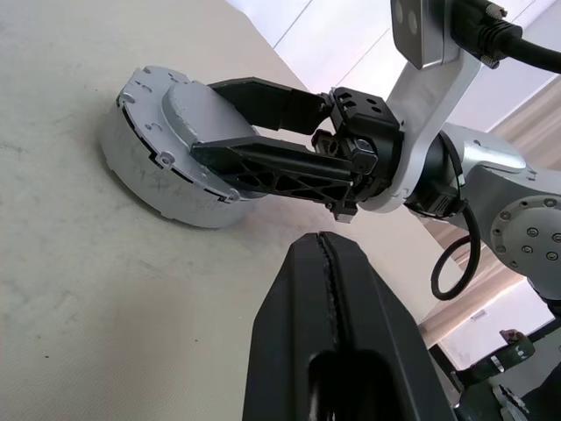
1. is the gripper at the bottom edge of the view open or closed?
it looks closed
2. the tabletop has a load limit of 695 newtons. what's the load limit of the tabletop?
695 newtons
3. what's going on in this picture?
a robot arm is holding a round grey part on a pale tabletop, with another black gripper pointing in from the bottom of the view.
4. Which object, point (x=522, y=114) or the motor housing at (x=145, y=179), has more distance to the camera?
point (x=522, y=114)
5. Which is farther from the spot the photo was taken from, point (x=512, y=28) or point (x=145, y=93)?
point (x=145, y=93)
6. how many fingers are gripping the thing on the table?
two fingers
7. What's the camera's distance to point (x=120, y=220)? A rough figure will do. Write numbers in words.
one hundred fifty-two millimetres
